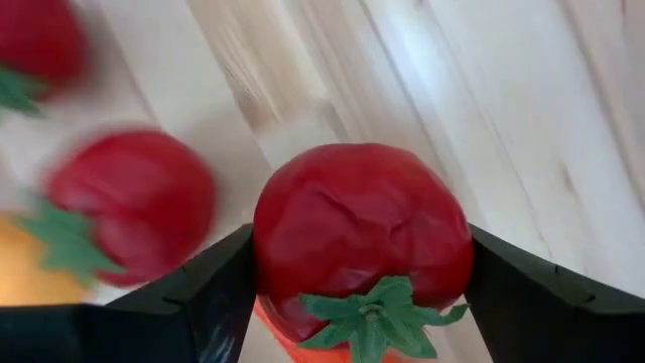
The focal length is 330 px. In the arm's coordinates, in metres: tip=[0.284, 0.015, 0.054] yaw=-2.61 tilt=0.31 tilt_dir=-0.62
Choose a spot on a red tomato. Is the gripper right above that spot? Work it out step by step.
Red tomato: at (364, 237)
Going straight down, the gripper lands at: (359, 239)
Gap right in the image: about 0.002 m
Gap up in the image: about 0.008 m
Image right, in the arm's axes = (cos(yaw), sin(yaw)) = (cos(-2.61), sin(-2.61)) = (-0.862, -0.507)
Image up, in the arm's axes = (-sin(yaw), cos(yaw)) = (0.507, -0.862)
Move = gap right * image right + gap up * image up = 0.002 * (-0.862, -0.507) + 0.008 * (0.507, -0.862) = (0.002, -0.008) m
Target = tip + move = (0.284, 0.015) + (0.002, -0.008) = (0.286, 0.007) m
Length of the move = sqrt(0.002^2 + (-0.008)^2) = 0.008 m
Lined up (within 0.02 m)? 0.008 < 0.02, so yes
